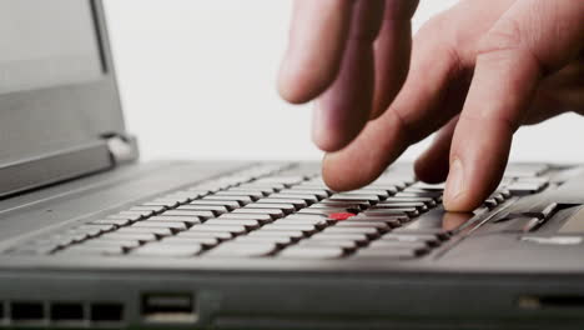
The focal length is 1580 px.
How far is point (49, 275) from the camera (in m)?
0.413
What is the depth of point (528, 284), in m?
0.389
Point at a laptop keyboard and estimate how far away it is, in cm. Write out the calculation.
Pixel: (281, 218)
Endpoints: (8, 251), (547, 184)
Size in the image = √((547 - 8)² + (251 - 184)²) = 543 px
Actual size ≈ 16.3 cm
Distance = focal length · actual size / size in the image = 1580 · 16.3 / 543 = 47.4 cm
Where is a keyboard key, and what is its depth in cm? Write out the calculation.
Pixel: (242, 249)
Endpoints: (205, 254), (277, 248)
Size in the image = √((277 - 205)² + (254 - 248)²) = 72 px
Actual size ≈ 1.9 cm
Distance = focal length · actual size / size in the image = 1580 · 1.9 / 72 = 41.7 cm
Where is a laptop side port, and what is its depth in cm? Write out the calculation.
Pixel: (169, 308)
Endpoints: (142, 306), (196, 310)
Size in the image = √((196 - 142)² + (310 - 306)²) = 54 px
Actual size ≈ 1.4 cm
Distance = focal length · actual size / size in the image = 1580 · 1.4 / 54 = 41.0 cm
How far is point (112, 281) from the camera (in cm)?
40.7
